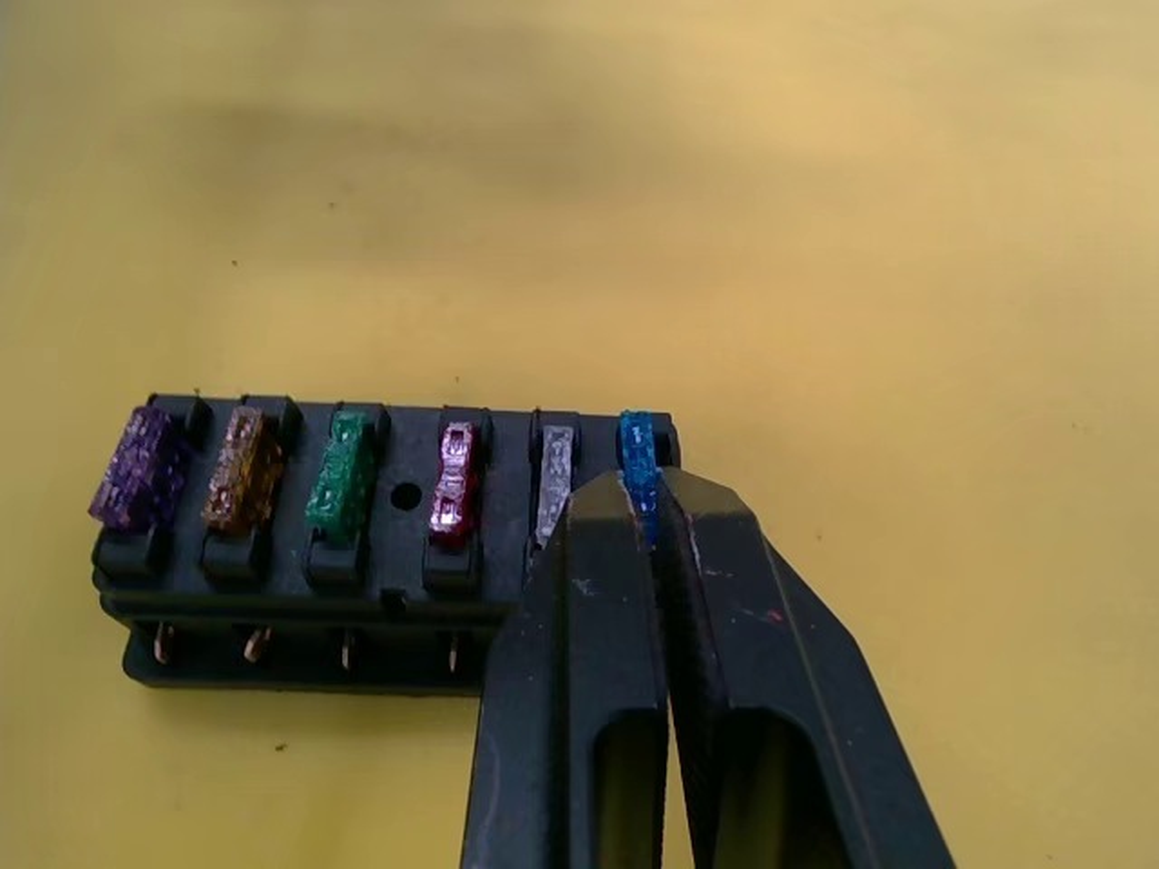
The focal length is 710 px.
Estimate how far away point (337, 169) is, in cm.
18.7
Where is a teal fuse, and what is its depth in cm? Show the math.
Pixel: (335, 507)
Edge pixels: (327, 540), (364, 414)
Size in pixels = sqrt((364 - 327)^2 + (540 - 414)^2) = 131 px
True size: about 2.1 cm
Depth = focal length * true size / size in pixels = 710 * 2.1 / 131 = 11.4 cm
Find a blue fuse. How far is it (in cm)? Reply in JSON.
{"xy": [638, 442], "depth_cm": 11.4}
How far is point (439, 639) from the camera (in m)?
0.120
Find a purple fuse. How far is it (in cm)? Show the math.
Pixel: (142, 484)
Edge pixels: (123, 528), (173, 418)
Size in pixels = sqrt((173 - 123)^2 + (528 - 418)^2) = 121 px
True size: about 2.0 cm
Depth = focal length * true size / size in pixels = 710 * 2.0 / 121 = 11.7 cm
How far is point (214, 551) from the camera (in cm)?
10.6
